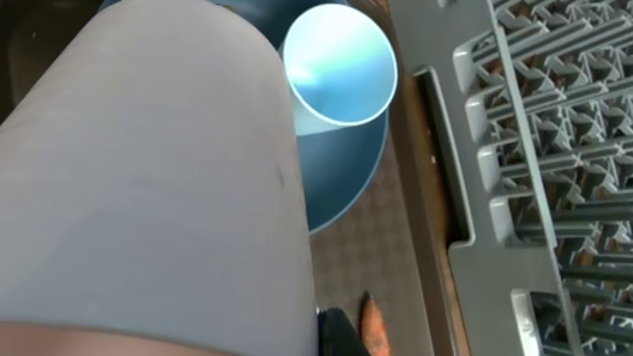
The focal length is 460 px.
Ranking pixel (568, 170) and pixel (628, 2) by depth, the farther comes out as pixel (628, 2).
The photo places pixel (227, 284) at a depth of 7.5 centimetres.
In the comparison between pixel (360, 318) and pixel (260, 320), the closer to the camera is pixel (260, 320).
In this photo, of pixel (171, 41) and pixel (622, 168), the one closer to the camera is pixel (171, 41).
